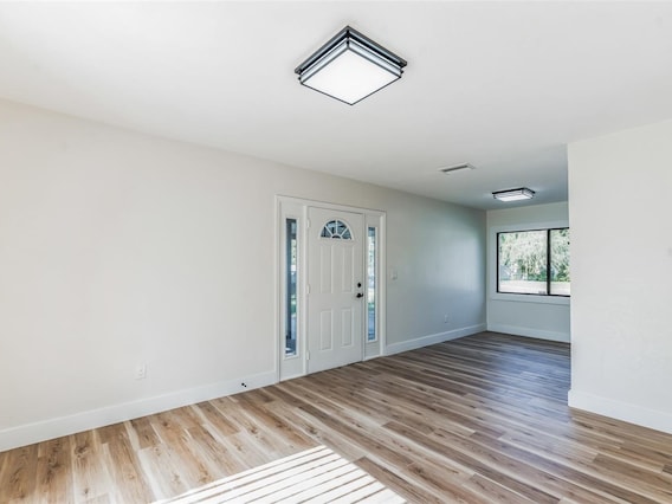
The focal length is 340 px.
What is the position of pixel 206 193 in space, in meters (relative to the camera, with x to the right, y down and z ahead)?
(-1.33, -0.60, 3.51)

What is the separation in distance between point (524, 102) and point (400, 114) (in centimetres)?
90

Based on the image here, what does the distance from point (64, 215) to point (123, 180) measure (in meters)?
0.54

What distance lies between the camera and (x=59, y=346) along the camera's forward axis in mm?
2696

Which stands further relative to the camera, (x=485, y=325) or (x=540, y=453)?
(x=485, y=325)

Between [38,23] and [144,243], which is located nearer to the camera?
[38,23]

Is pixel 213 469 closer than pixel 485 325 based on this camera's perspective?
Yes

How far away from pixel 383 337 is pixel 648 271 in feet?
10.3

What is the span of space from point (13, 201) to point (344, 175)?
3.34 m

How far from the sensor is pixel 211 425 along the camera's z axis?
2912 millimetres

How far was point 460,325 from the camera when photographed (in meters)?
6.62

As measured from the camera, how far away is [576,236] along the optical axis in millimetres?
3360

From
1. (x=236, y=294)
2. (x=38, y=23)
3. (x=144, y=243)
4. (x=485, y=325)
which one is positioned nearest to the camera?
(x=38, y=23)

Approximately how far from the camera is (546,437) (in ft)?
9.02

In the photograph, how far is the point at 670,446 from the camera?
2.62m

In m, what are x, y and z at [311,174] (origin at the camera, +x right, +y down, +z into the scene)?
(-0.31, -0.98, 4.37)

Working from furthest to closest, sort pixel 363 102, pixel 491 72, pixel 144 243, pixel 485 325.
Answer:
1. pixel 485 325
2. pixel 144 243
3. pixel 363 102
4. pixel 491 72

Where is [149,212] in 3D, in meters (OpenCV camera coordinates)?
(-1.72, -0.36, 3.15)

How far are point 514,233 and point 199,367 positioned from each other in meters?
6.30

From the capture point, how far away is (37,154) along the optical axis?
2643 mm

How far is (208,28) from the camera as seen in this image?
175cm

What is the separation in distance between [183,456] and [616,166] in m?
4.30

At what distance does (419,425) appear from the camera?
2943 millimetres
